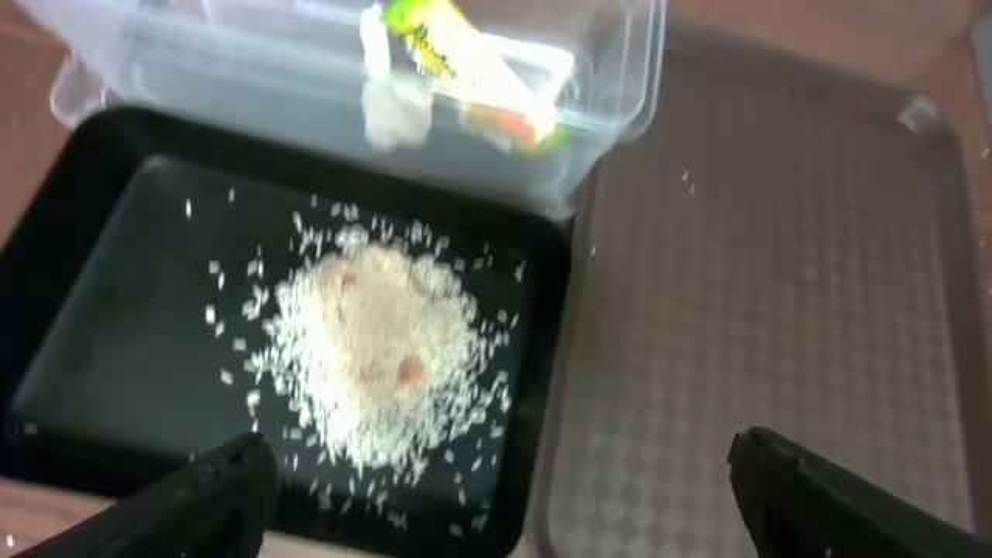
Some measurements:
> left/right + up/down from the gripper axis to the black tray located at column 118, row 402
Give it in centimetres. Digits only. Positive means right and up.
[-20, -10]
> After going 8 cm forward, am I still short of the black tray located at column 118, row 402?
yes
